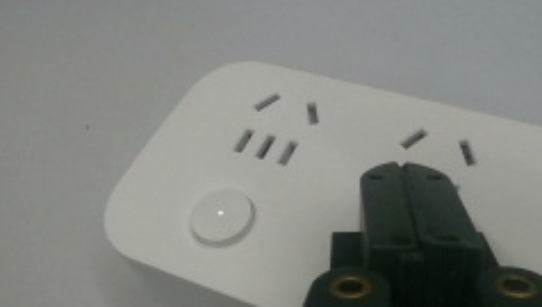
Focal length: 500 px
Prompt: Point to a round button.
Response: <222, 214>

